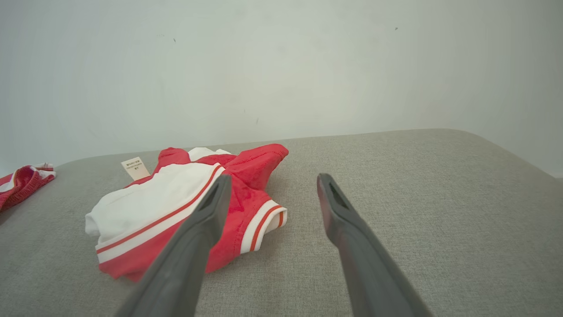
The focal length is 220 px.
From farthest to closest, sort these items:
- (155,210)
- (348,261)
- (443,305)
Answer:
(155,210) > (443,305) > (348,261)

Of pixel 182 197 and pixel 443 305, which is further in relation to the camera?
pixel 182 197

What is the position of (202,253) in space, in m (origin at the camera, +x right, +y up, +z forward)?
(-0.029, -0.028, 0.076)

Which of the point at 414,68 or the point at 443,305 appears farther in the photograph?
the point at 414,68

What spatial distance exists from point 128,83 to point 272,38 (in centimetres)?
45.2

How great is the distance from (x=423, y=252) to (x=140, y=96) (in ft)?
2.598

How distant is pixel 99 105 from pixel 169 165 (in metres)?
0.626

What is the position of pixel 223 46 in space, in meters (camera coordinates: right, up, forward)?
(-0.159, 0.344, 0.565)

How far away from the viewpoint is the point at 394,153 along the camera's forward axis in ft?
1.184

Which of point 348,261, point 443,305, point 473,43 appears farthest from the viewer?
point 473,43

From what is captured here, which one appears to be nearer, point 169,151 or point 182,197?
point 182,197

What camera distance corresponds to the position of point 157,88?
63.1 centimetres

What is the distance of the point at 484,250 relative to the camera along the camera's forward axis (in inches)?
7.68

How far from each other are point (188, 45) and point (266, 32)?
21.6 centimetres

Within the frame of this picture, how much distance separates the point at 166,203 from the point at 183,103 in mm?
529

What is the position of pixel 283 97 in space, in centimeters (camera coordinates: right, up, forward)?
(0.2, 22.4, 61.7)

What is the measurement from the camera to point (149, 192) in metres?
0.241

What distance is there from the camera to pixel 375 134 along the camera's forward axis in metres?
0.456

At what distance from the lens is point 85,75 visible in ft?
2.055

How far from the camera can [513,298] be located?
0.521 feet

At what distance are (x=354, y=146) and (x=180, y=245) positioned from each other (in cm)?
37.8

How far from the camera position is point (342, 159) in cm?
36.1

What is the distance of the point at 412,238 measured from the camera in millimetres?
215
